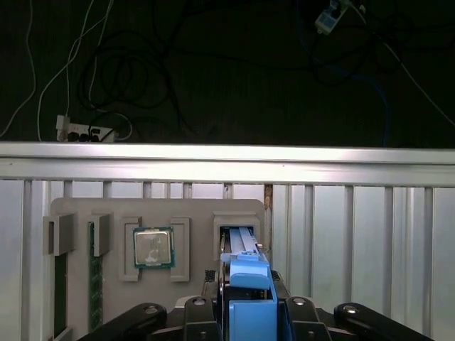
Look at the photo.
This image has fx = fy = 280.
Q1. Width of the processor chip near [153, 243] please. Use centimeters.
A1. 4

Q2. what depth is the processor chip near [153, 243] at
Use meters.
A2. 0.26

